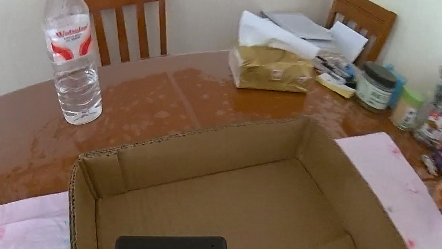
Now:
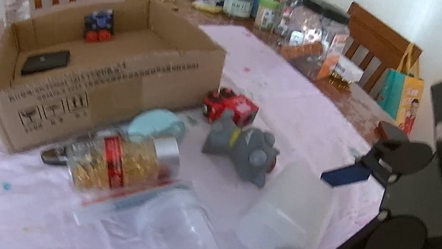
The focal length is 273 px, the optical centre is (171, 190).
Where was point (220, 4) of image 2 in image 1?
[352, 85]
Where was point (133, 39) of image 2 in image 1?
[281, 189]
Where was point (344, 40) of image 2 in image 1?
out of view
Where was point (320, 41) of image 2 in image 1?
out of view
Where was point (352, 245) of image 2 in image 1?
out of view
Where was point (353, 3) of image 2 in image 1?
out of view
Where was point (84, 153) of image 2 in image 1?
out of view
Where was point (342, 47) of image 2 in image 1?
out of view
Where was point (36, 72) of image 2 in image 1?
out of view
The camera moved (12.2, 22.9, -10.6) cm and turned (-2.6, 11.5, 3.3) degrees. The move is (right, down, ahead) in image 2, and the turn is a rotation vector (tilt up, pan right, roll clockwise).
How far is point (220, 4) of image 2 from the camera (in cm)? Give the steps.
Same point in image 1: (352, 85)
Lens distortion: too large to triangulate
Estimated depth ≈ 58.5 cm
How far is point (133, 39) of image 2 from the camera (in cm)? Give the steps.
Same point in image 1: (281, 189)
Lens distortion: too large to triangulate
Estimated depth ≈ 39.7 cm
